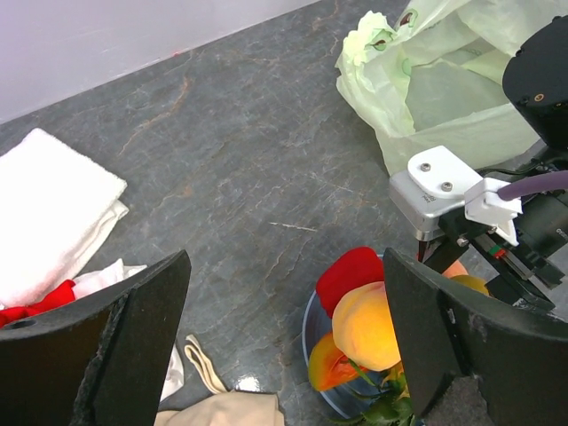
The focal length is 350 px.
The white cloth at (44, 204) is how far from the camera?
About 0.455 meters from the camera.
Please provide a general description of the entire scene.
A dark grey, marbled surface holds folded cloths on the left and a blue container of colourful produce-like items near the bottom. A pale green bag lies at the upper right. Two dark gripper fingers extend into the view from the lower edge, and part of a robotic device is visible on the right.
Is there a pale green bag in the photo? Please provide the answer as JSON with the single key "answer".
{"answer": "yes"}
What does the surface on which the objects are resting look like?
The objects are resting on a dark grey surface with a marbled, stone-like pattern.
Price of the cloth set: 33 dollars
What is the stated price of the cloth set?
The stated price of the cloth set is 33 dollars.
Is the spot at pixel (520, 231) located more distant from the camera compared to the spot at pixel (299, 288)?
No
